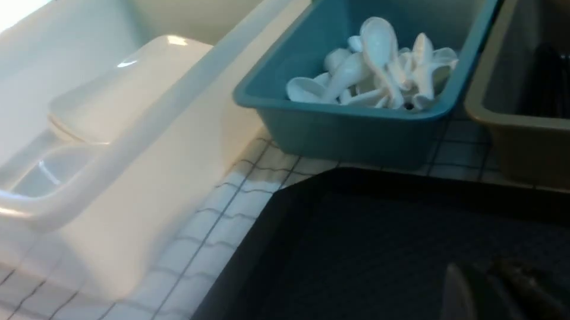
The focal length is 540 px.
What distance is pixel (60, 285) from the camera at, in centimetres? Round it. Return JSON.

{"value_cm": 53}

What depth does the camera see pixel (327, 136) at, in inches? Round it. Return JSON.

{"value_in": 22}

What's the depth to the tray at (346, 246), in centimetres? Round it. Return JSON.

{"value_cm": 50}

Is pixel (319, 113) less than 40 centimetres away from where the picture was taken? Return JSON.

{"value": false}

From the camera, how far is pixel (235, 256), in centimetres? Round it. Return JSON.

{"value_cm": 47}

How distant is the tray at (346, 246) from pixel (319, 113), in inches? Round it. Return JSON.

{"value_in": 5}

